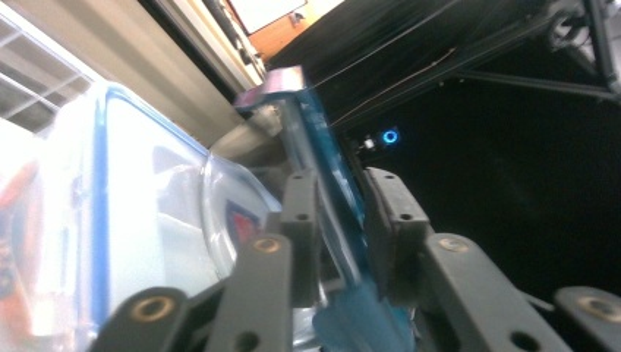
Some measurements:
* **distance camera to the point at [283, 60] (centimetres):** 194
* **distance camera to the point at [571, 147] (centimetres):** 118
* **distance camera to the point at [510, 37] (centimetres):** 126
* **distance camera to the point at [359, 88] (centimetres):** 133
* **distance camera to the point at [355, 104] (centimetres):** 138
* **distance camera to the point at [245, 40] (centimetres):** 176
